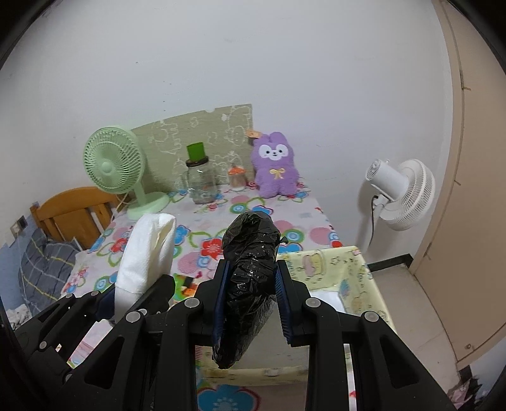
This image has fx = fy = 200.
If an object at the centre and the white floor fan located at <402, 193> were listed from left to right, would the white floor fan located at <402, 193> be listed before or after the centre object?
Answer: after
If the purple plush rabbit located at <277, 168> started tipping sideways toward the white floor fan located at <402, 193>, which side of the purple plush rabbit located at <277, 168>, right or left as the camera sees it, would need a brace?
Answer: right
